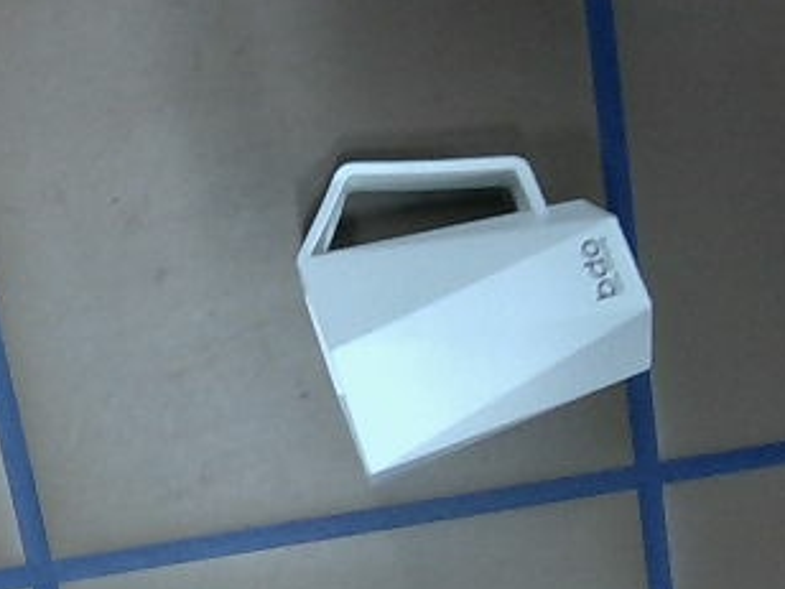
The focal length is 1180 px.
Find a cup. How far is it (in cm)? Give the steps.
Location: (475, 345)
Endpoints: (317, 338), (617, 222)
Apparent span = sqrt((617 - 317)^2 + (338 - 222)^2) = 322 px
Actual span ≈ 10.7 cm
Distance from the camera = focal length * actual span / apparent span = 1180 * 10.7 / 322 = 39.2 cm
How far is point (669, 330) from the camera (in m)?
0.454
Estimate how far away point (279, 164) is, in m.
0.430
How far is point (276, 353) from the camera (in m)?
0.446
